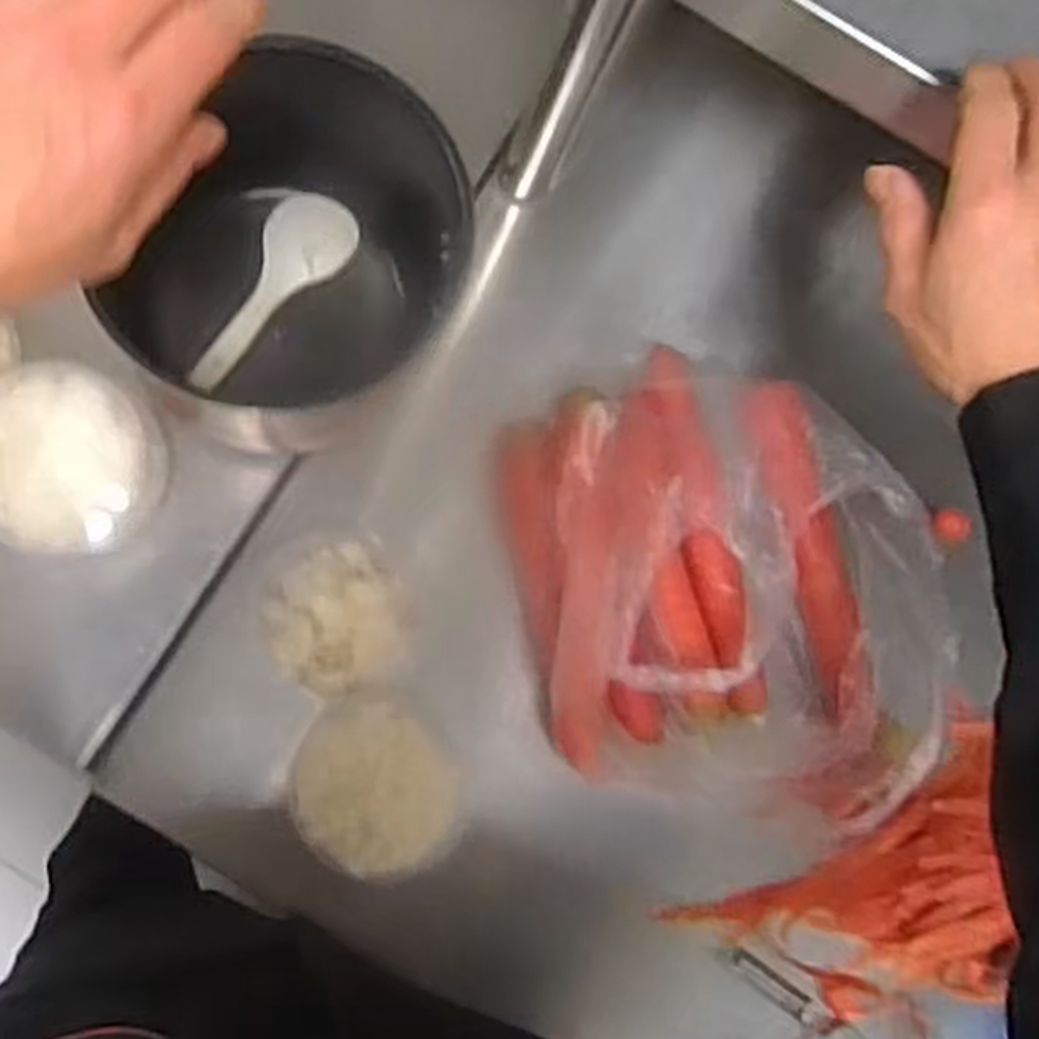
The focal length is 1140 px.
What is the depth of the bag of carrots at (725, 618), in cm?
72.4
